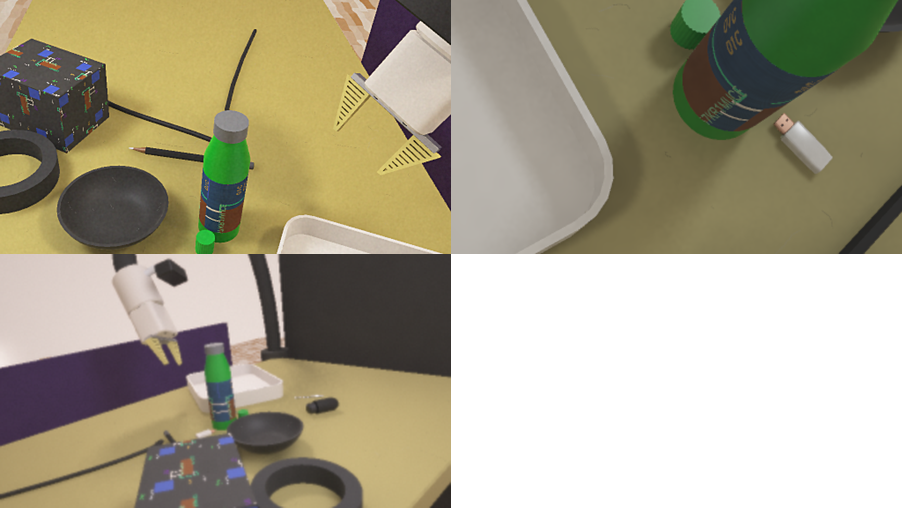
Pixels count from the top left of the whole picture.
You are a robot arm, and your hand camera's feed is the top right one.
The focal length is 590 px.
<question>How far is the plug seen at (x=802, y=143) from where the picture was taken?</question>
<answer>Roughly 27.4 centimeters.</answer>
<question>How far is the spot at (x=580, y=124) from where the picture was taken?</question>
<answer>Roughly 23.2 centimeters.</answer>
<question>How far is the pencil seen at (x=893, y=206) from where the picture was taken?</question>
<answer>Roughly 27.6 centimeters.</answer>
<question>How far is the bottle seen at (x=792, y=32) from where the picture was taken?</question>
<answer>Roughly 17.6 centimeters.</answer>
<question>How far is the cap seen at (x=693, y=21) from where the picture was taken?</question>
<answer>Roughly 26.1 centimeters.</answer>
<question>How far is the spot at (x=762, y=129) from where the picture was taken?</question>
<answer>Roughly 27.7 centimeters.</answer>
